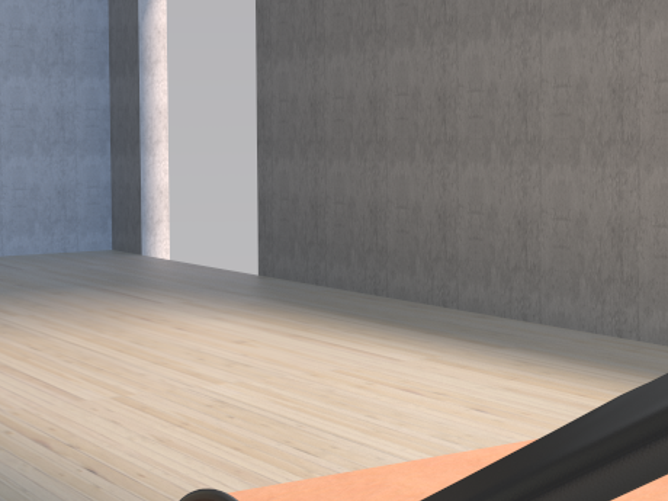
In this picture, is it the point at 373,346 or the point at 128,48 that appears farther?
the point at 128,48

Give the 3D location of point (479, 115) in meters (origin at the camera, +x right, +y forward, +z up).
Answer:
(0.59, 5.25, 0.55)

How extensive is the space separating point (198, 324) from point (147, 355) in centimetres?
71

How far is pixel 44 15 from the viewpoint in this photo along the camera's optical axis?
800 centimetres

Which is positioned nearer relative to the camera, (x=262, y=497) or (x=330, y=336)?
(x=262, y=497)

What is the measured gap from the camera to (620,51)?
15.1 feet

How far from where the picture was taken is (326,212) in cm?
624

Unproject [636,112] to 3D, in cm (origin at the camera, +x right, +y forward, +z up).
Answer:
(106, 455, 49)

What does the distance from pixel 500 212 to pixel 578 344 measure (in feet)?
2.71

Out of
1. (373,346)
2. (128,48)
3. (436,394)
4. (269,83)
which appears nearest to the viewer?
(436,394)

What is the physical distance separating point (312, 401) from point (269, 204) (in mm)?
3170

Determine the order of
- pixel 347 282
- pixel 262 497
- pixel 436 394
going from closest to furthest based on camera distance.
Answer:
pixel 262 497 → pixel 436 394 → pixel 347 282

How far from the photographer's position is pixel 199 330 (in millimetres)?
4898

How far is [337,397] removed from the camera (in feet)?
12.0

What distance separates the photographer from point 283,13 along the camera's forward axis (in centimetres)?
646

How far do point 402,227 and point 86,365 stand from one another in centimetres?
198

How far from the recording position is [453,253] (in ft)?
17.9

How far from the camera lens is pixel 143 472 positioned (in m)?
2.84

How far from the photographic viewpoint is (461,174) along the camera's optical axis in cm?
537

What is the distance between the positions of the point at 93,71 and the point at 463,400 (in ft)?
17.1

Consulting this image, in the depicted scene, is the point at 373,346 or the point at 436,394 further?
the point at 373,346

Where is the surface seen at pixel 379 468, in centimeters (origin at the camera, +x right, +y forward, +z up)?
(10, 287, -48)

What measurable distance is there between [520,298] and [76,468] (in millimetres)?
2608
